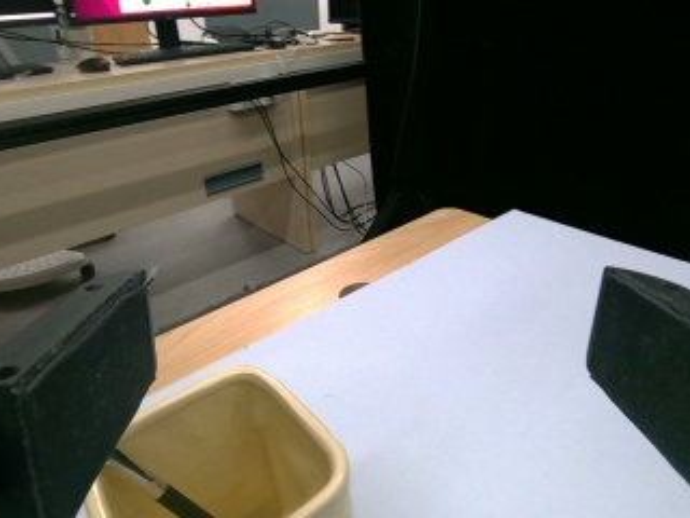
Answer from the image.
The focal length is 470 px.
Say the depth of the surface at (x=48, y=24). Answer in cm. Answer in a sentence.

The z-distance from the camera to the surface at (x=48, y=24) is 135.2 cm.

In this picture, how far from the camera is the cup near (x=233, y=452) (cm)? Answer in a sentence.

The cup near (x=233, y=452) lies at roughly 22.2 cm from the camera.

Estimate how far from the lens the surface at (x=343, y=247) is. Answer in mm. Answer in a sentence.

The surface at (x=343, y=247) has a depth from the camera of 1865 mm.

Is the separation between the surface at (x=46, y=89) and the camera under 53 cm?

Nope.

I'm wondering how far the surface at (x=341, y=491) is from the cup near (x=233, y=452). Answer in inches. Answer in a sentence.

A straight line from the cup near (x=233, y=452) to the surface at (x=341, y=491) would be 3.3 in long.

